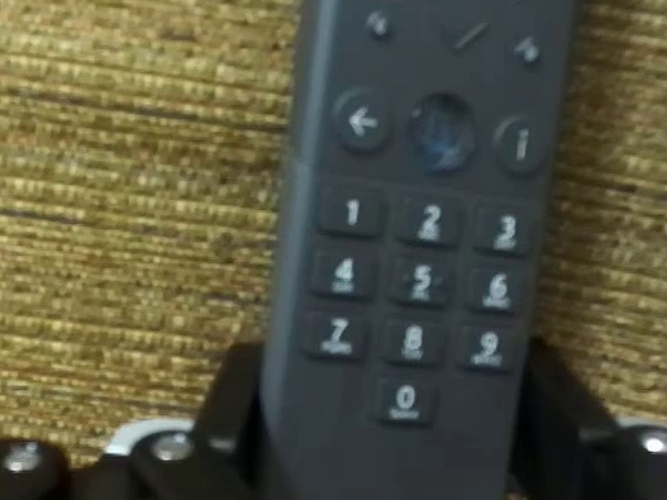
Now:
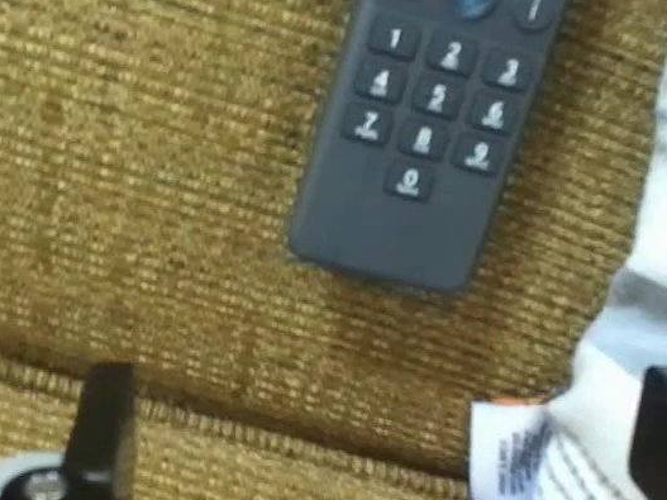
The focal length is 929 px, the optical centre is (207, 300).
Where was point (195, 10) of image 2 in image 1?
[61, 219]
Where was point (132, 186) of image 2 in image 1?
hidden
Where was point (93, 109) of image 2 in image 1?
out of view
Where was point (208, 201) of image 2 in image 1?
hidden
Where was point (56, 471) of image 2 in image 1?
on the gripper
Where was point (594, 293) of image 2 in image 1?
out of view
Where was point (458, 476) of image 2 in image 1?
out of view
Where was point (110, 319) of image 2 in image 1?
out of view
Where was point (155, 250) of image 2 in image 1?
out of view
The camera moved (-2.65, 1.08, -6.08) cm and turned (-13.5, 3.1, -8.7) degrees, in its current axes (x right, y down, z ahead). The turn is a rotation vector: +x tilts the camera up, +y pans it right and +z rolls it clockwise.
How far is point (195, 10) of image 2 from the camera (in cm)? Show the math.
In image 1: (61, 219)
Lens distortion: small
Corrected for the turn = (61, 219) rotated by (13.5, -3.1, 8.7) degrees = (32, -39)
Shift in x = 32 - 195 = -163 px
Pixels from centre = 32 - 207 = -175 px
Depth = (focal length * move right - pixels from centre * move ahead) / shift = (929 * (-2.65) - (-175) * (-6.08)) / (-163) = (-2461.85 - 1064) / (-163) = -3525.85 / (-163) = 21.6 cm
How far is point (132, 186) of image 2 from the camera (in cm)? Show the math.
In image 1: hidden, so can't triangulate
Depth by eye: about 23.2 cm
